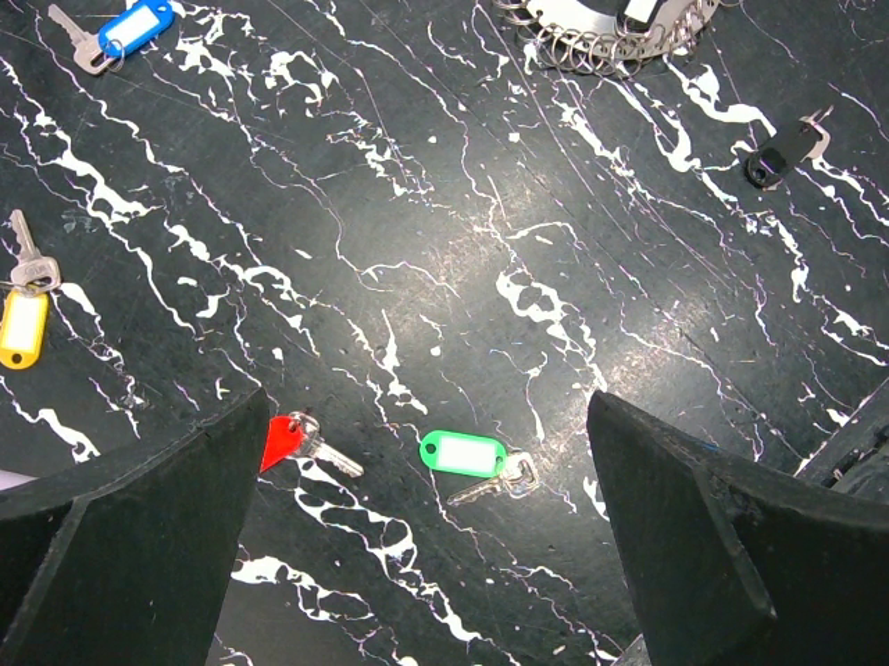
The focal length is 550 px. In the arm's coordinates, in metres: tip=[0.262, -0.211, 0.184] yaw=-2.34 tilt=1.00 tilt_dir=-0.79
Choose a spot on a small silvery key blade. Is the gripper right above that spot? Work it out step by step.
Small silvery key blade: at (35, 274)
Spot straight below the gripper: (422, 406)
Error right in the image: about -0.225 m
Error up in the image: about 0.074 m
Image right, in the arm's axes = (cos(yaw), sin(yaw)) = (cos(-2.34), sin(-2.34)) = (-0.696, -0.718)
Image up, in the arm's axes = (-sin(yaw), cos(yaw)) = (0.718, -0.696)
Move = error right * image right + error up * image up = -0.225 * (-0.696, -0.718) + 0.074 * (0.718, -0.696) = (0.210, 0.110) m
Target = tip + move = (0.262, -0.211) + (0.210, 0.110) = (0.472, -0.101) m
Length of the move = sqrt(0.210^2 + 0.110^2) = 0.237 m
Lined up (within 0.02 m)? 0.237 >= 0.02, so no
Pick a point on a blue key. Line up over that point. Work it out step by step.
Blue key: at (136, 24)
Spot straight below the gripper: (422, 406)
Error right in the image: about -0.173 m
Error up in the image: about 0.226 m
Image right, in the arm's axes = (cos(yaw), sin(yaw)) = (cos(-2.34), sin(-2.34)) = (-0.696, -0.718)
Image up, in the arm's axes = (-sin(yaw), cos(yaw)) = (0.718, -0.696)
Move = error right * image right + error up * image up = -0.173 * (-0.696, -0.718) + 0.226 * (0.718, -0.696) = (0.283, -0.033) m
Target = tip + move = (0.262, -0.211) + (0.283, -0.033) = (0.545, -0.244) m
Length of the move = sqrt(0.283^2 + (-0.033)^2) = 0.285 m
Lined up before the move (within 0.02 m)? 0.285 >= 0.02, so no
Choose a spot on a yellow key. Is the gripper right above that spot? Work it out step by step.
Yellow key: at (22, 326)
Spot straight below the gripper: (422, 406)
Error right in the image: about -0.230 m
Error up in the image: about 0.043 m
Image right, in the arm's axes = (cos(yaw), sin(yaw)) = (cos(-2.34), sin(-2.34)) = (-0.696, -0.718)
Image up, in the arm's axes = (-sin(yaw), cos(yaw)) = (0.718, -0.696)
Move = error right * image right + error up * image up = -0.230 * (-0.696, -0.718) + 0.043 * (0.718, -0.696) = (0.191, 0.135) m
Target = tip + move = (0.262, -0.211) + (0.191, 0.135) = (0.453, -0.076) m
Length of the move = sqrt(0.191^2 + 0.135^2) = 0.234 m
Lined up (within 0.02 m)? 0.234 >= 0.02, so no
